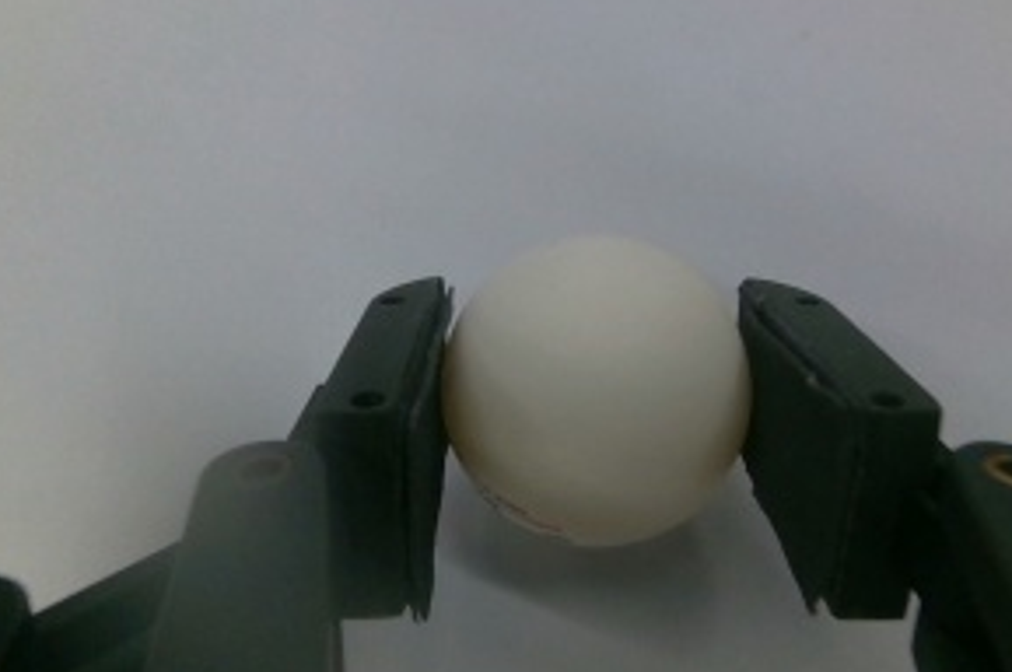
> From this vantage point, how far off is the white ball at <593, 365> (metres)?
Roughly 0.075 m.
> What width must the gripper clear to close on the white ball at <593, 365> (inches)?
I'd put it at 1.3 in.
